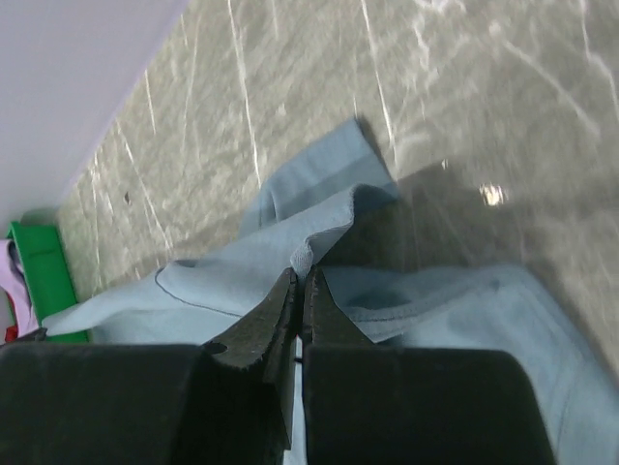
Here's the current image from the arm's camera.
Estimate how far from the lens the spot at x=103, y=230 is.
52.1 cm
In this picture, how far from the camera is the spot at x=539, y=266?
17.4 cm
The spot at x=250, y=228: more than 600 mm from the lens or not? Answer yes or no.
no
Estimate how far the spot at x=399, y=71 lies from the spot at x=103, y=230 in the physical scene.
47.3 cm
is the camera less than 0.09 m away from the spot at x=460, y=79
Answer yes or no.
no
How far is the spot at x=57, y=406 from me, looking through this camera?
3.1 cm
